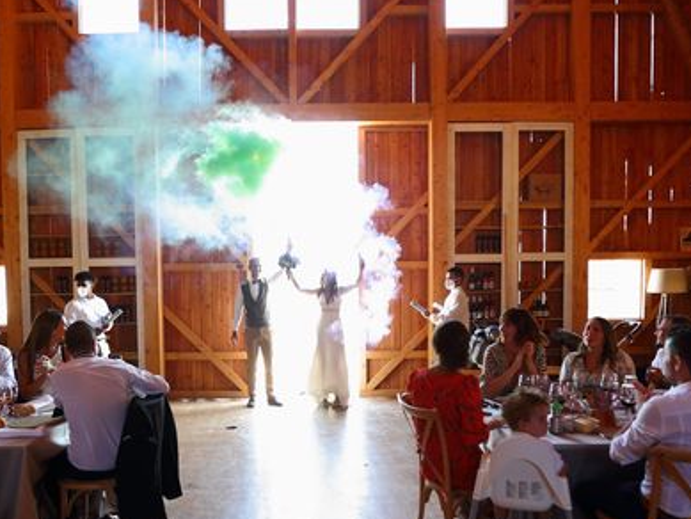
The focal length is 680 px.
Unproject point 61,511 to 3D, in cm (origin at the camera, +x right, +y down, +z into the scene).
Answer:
(-158, 139, 354)

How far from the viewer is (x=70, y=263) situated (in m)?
9.15

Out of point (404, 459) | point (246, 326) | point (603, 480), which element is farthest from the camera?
point (246, 326)

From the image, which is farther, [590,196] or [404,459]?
[590,196]

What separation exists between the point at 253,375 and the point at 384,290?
2266 millimetres

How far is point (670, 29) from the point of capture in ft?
32.6

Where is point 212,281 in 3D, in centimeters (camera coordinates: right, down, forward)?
(-191, 32, 953)

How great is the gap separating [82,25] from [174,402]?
531 centimetres

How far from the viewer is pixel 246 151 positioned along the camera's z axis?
9.43m

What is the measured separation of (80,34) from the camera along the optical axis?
30.3 ft

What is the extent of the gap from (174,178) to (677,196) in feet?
23.0

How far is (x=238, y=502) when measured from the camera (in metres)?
4.77

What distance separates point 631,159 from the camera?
10.00 meters

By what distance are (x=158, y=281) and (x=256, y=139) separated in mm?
2371

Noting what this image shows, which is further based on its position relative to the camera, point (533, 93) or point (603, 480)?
point (533, 93)

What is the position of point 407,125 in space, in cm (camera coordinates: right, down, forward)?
(84, -184, 968)

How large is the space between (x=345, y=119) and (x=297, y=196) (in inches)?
52.6

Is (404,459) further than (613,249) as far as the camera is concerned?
No

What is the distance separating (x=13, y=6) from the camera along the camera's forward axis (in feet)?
30.1

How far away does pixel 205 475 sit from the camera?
5428mm

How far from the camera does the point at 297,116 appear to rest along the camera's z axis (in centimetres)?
929

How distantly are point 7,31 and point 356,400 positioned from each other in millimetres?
6870

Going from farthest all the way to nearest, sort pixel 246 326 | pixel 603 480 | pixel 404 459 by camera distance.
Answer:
pixel 246 326 → pixel 404 459 → pixel 603 480
